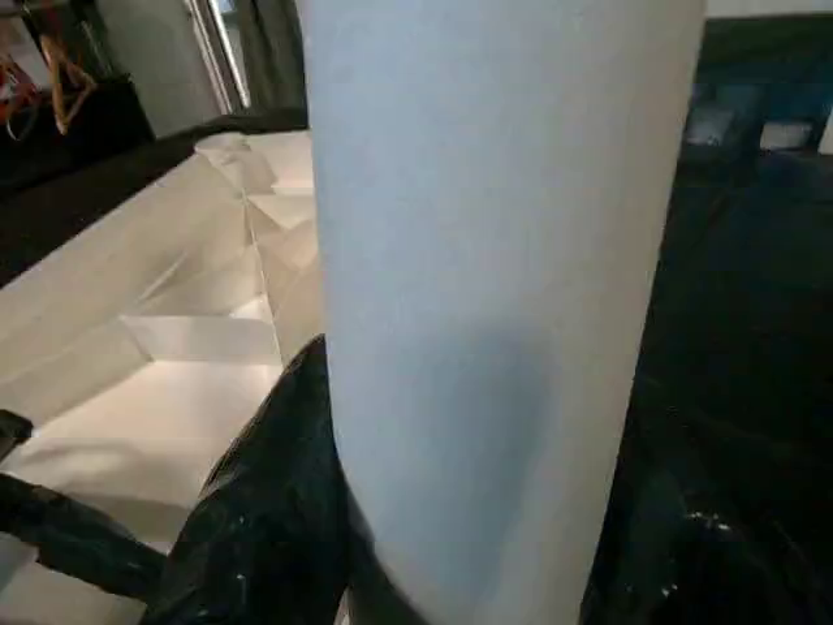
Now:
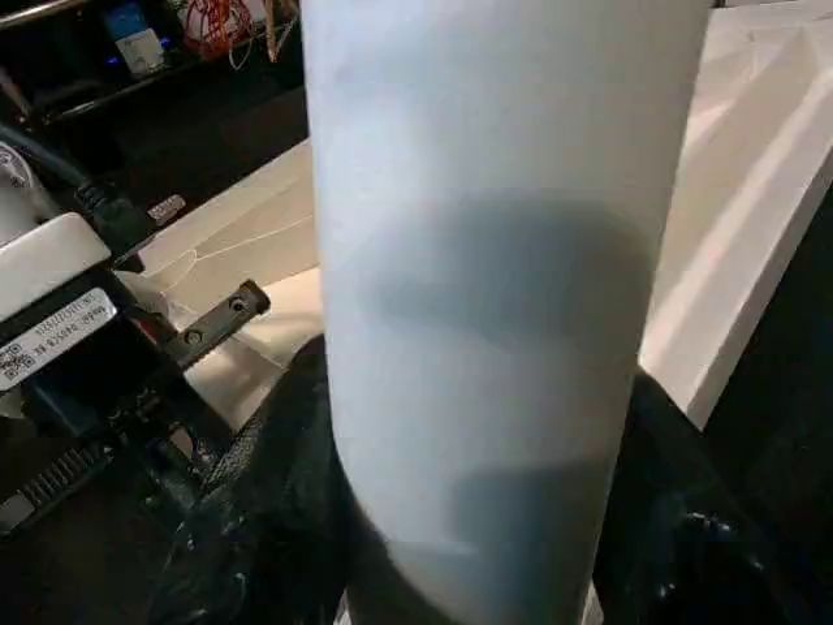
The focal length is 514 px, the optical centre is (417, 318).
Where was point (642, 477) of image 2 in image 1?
on the gripper
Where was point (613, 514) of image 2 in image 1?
on the gripper
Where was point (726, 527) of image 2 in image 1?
on the gripper
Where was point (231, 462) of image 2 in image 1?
on the gripper
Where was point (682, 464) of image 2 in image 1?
on the gripper
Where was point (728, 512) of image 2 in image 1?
on the gripper
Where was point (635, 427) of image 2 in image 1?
on the gripper
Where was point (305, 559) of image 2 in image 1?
on the gripper
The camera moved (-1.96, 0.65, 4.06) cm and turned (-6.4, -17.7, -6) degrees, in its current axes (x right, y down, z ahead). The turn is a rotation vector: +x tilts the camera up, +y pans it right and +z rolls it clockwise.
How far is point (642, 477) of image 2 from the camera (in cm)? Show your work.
In image 1: it moves with the camera, so can't triangulate
Depth ≈ 6.9 cm
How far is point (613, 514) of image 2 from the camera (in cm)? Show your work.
In image 1: it moves with the camera, so can't triangulate
Depth ≈ 7.3 cm
